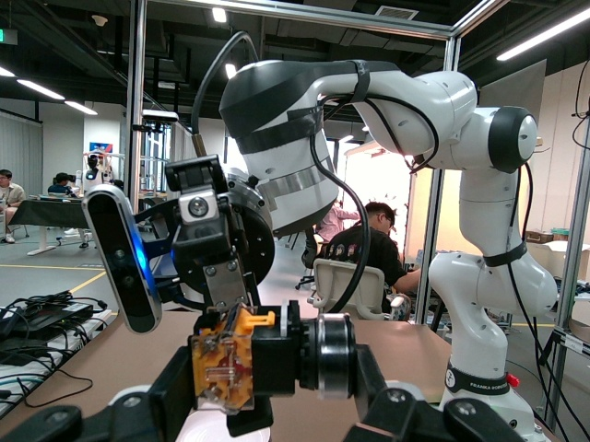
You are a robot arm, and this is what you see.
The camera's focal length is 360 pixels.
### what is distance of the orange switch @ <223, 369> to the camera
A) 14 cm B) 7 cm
A) 14 cm

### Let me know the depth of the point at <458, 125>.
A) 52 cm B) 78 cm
A) 52 cm

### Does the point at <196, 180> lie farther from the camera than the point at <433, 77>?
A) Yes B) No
B) No

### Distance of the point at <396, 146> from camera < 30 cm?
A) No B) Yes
A) No

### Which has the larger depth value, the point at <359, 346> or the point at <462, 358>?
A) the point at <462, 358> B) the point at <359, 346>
A) the point at <462, 358>

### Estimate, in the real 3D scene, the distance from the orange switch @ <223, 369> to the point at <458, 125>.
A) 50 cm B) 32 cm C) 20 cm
A) 50 cm

